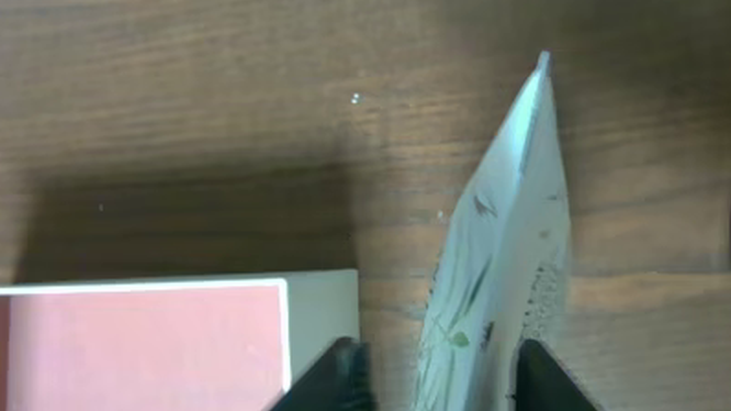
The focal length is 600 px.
(1) Please determine whether the spot at pixel <713, 292> is closer to the camera than the spot at pixel <320, 4>.
a. Yes b. No
Solution: a
(2) Estimate depth: the spot at pixel <247, 88>.
a. 5 inches b. 3 inches c. 12 inches d. 8 inches
Solution: c
(3) Camera-to-spot at pixel <140, 336> range?
a. 12 inches b. 25 inches c. 18 inches
Solution: a
(4) Which would the camera see as farther away: the spot at pixel <700, 111> or the spot at pixel <553, 371>?
a. the spot at pixel <700, 111> b. the spot at pixel <553, 371>
Solution: a
